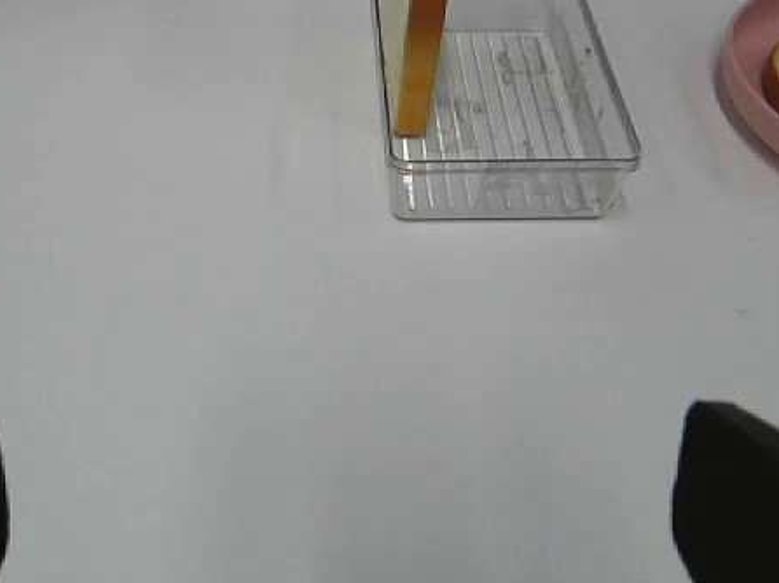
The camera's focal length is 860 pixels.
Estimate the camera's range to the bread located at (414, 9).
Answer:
about 45.9cm
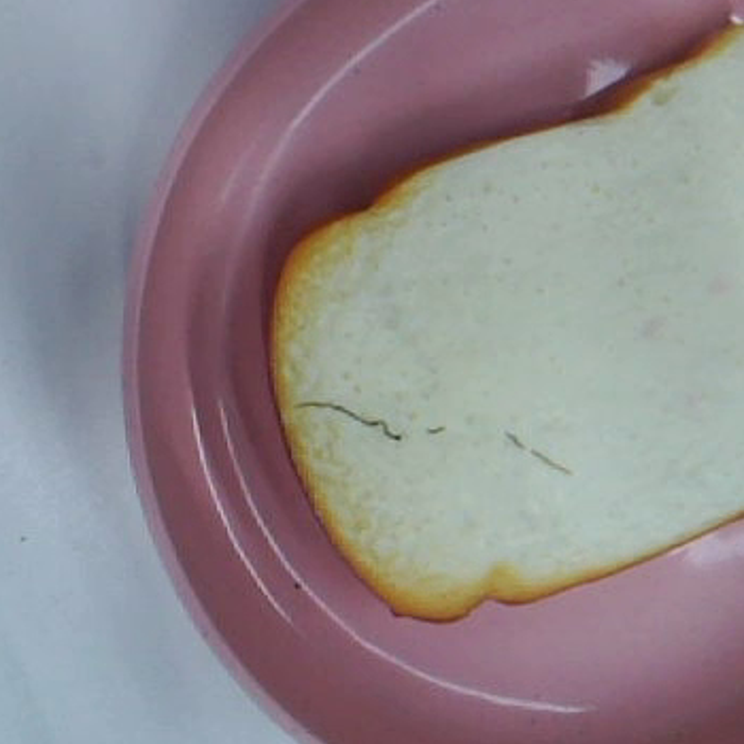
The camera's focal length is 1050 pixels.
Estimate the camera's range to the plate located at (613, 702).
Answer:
about 26.7cm
